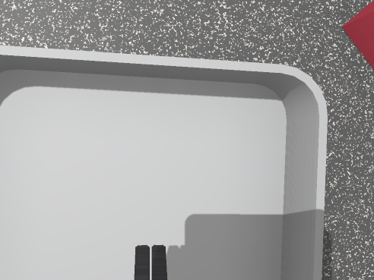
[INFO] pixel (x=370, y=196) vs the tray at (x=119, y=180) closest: the tray at (x=119, y=180)
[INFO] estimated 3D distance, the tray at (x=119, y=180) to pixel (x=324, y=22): 16 cm
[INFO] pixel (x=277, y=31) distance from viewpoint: 19 cm
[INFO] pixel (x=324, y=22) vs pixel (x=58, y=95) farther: pixel (x=324, y=22)
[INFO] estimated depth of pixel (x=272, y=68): 15 cm
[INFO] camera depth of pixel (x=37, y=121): 15 cm
